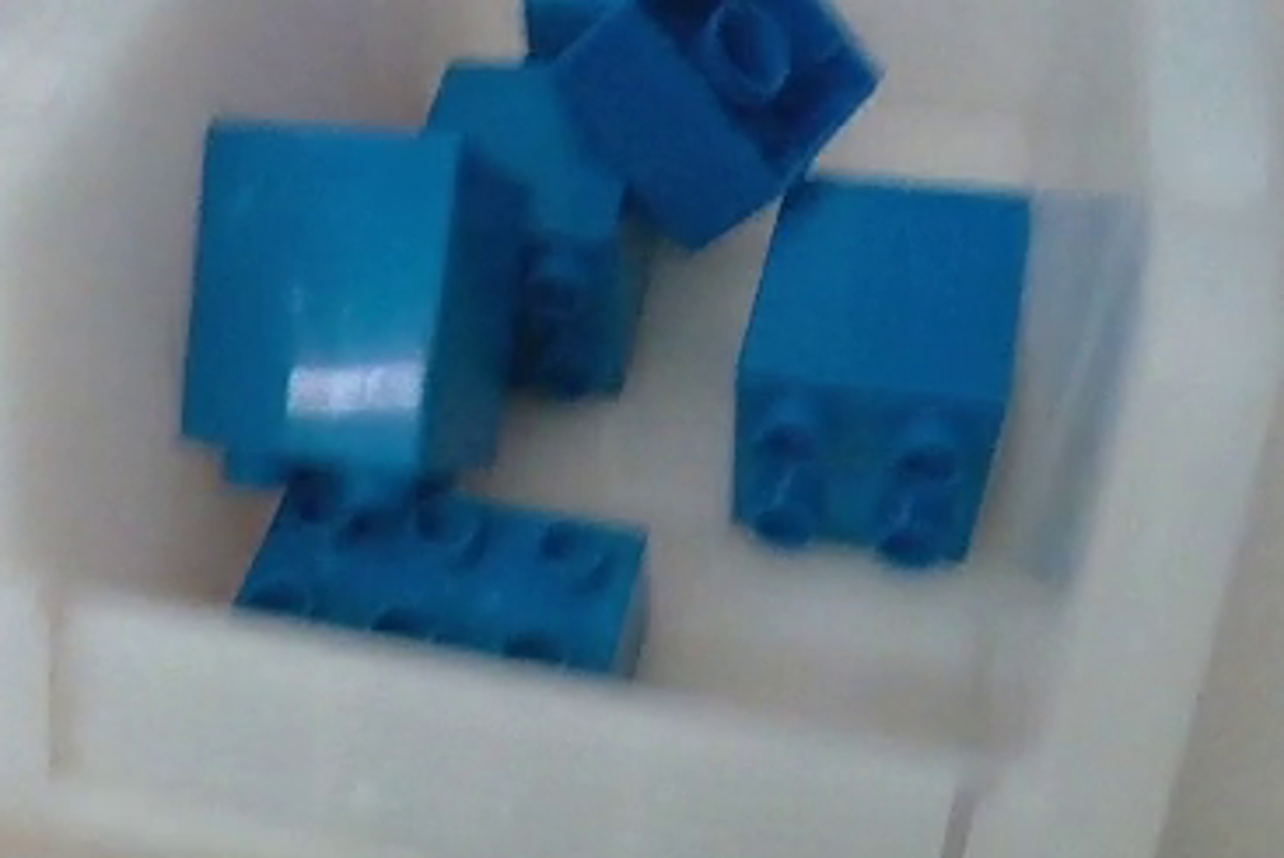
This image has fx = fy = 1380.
If you reflected this image in a mirror held along its bottom edge, would the reflection show the blue lego at (883, 330) to the right or left of the blue brick at (355, 250)? right
Scanning the photo from the right edge inward, does the blue brick at (355, 250) show up earlier than the blue lego at (883, 330)? no
